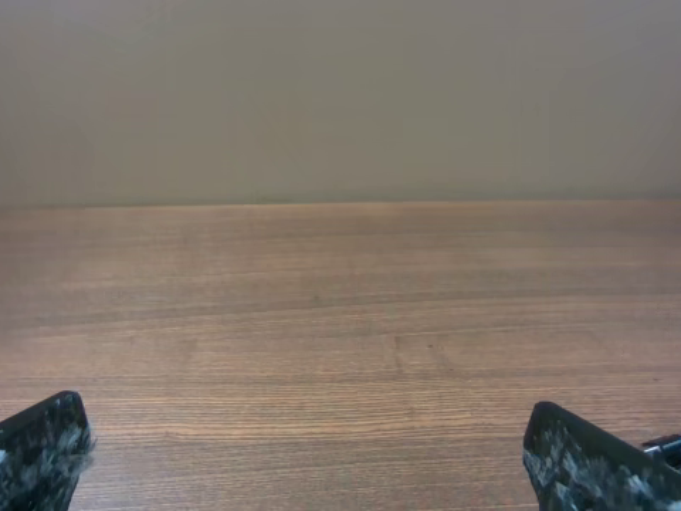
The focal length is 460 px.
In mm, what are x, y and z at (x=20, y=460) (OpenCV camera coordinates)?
(-52, 33, 70)

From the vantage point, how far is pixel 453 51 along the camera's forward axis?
551 millimetres

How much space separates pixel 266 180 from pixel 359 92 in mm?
165

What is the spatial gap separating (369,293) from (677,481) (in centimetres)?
37.3

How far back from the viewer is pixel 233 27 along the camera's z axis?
1.693 ft

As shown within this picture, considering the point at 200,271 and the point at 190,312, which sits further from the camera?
the point at 200,271

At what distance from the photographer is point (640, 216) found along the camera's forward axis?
604 millimetres

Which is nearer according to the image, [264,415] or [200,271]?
[264,415]

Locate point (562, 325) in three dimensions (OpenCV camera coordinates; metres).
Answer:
(0.189, 0.060, 0.404)

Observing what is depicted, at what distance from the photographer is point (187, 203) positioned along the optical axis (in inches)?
24.18

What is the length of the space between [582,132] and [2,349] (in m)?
0.686

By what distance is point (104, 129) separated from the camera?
559 millimetres

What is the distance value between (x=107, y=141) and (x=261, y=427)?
0.446m

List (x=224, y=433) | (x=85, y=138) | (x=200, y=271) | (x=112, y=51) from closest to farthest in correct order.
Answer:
(x=224, y=433), (x=200, y=271), (x=112, y=51), (x=85, y=138)

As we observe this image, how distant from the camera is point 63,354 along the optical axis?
351mm

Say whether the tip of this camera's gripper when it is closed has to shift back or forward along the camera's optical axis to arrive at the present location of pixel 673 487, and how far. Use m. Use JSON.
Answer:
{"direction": "back", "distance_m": 0.031}

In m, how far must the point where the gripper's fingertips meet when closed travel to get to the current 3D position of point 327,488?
0.197

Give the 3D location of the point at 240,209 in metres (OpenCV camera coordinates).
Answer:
(-0.131, -0.060, 0.595)

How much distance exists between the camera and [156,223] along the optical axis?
0.557 meters

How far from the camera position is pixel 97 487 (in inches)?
10.10

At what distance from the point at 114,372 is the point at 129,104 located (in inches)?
14.02

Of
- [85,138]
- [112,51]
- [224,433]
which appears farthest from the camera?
[85,138]

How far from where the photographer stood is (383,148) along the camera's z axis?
603 millimetres

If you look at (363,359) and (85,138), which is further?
(85,138)

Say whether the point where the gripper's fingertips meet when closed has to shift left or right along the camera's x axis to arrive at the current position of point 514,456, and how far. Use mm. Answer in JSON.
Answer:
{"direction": "right", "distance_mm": 113}

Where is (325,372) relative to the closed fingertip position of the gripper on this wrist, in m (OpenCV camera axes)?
(-0.005, 0.054, 0.250)

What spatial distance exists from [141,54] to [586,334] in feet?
1.791
